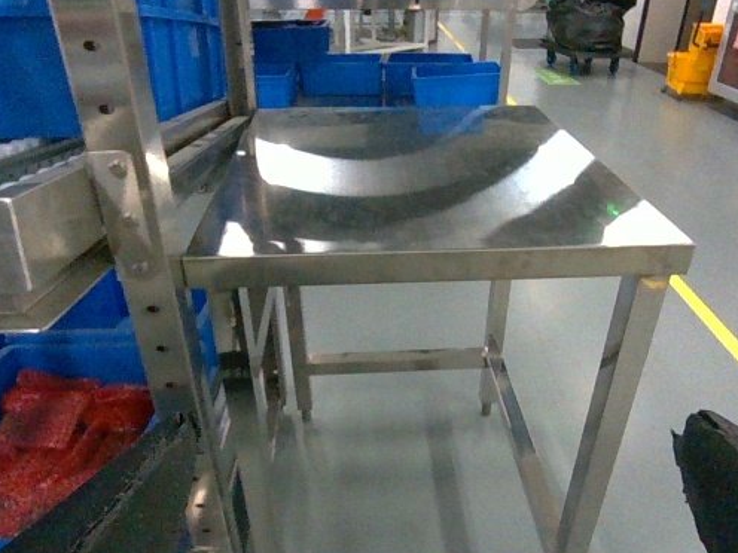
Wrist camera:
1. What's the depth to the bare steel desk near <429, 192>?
I'd estimate 31 in.
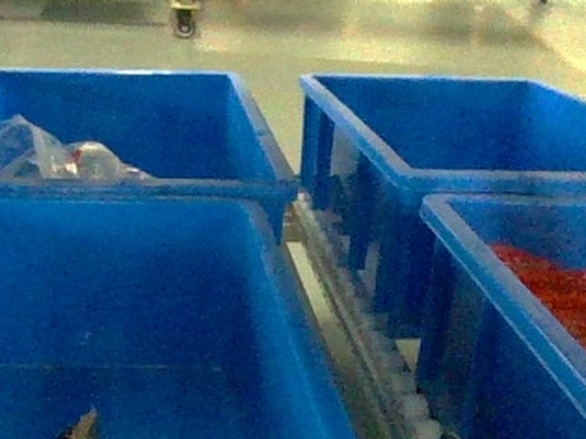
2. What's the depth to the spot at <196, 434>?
I'd estimate 22 in.
